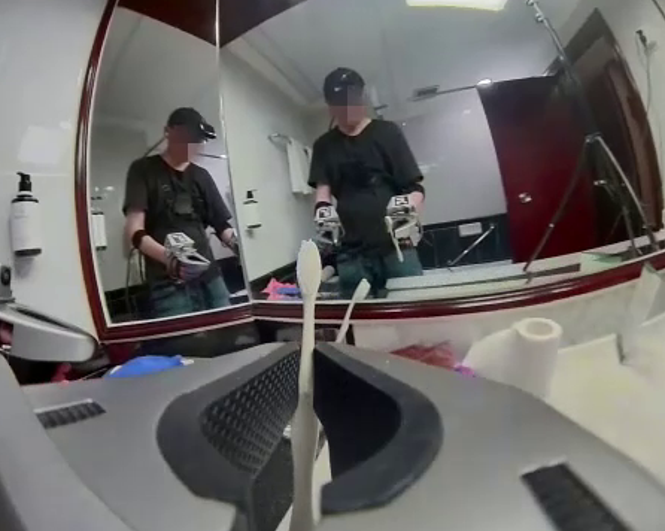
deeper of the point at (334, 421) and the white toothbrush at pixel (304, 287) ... the white toothbrush at pixel (304, 287)
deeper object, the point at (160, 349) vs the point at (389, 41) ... the point at (389, 41)
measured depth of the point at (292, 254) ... 1313 mm
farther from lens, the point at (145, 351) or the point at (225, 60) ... the point at (225, 60)
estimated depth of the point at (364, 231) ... 909 mm
